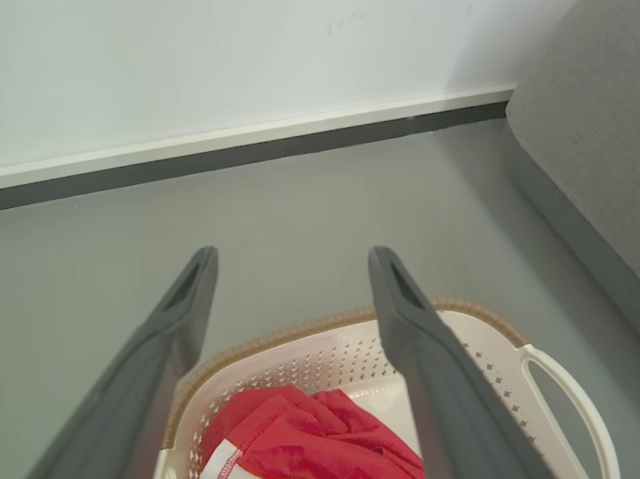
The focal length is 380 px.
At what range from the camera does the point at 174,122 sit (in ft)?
1.637

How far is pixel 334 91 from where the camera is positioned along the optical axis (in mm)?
545

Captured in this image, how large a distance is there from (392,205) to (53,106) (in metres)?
0.460

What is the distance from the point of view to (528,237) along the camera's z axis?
0.552m

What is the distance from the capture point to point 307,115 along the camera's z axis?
56.2cm

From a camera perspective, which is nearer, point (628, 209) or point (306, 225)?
point (628, 209)

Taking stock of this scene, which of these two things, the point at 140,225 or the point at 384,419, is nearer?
the point at 384,419

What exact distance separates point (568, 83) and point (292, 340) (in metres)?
0.411

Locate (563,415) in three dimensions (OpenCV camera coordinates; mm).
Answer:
(268, 194, 422)

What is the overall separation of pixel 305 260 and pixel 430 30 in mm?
349

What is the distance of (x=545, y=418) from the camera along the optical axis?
0.984 ft

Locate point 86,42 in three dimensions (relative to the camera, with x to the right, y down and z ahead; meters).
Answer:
(-0.247, -0.210, 0.380)

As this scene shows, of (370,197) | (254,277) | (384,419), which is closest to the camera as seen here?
(384,419)

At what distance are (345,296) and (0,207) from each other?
494 mm

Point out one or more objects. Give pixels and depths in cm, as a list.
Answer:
- clothing (322, 440): 28.5 cm
- basket (352, 354): 35.1 cm

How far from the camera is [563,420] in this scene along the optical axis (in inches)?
16.46

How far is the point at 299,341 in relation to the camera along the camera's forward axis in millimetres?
300

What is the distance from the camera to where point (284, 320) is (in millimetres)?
452
